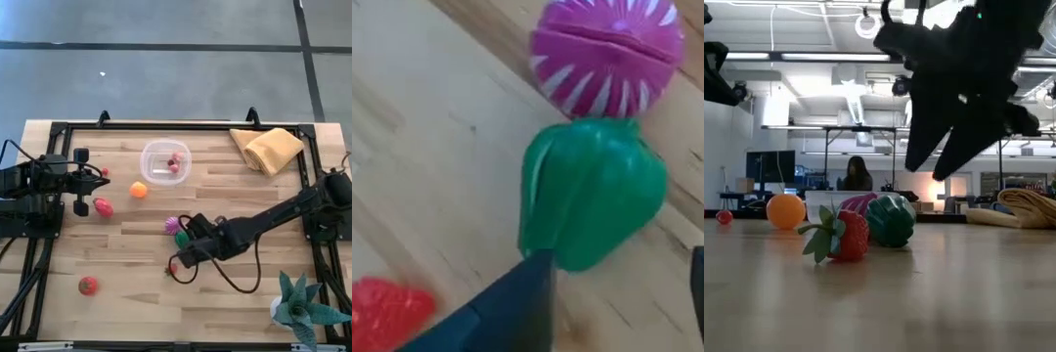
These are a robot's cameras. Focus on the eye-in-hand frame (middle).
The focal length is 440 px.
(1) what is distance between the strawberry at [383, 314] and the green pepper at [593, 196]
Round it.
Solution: Approx. 0.09 meters
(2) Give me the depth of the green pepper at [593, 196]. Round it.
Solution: Approx. 0.14 meters
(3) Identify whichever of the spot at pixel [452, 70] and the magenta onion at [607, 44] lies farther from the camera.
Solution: The spot at pixel [452, 70]
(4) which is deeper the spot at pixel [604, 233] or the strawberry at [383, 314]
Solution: The strawberry at [383, 314]
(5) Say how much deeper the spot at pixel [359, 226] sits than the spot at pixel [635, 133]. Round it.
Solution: Approx. 0.06 meters
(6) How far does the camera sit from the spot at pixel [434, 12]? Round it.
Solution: Approx. 0.22 meters
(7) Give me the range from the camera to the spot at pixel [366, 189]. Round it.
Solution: Approx. 0.21 meters
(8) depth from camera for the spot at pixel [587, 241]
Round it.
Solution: Approx. 0.14 meters
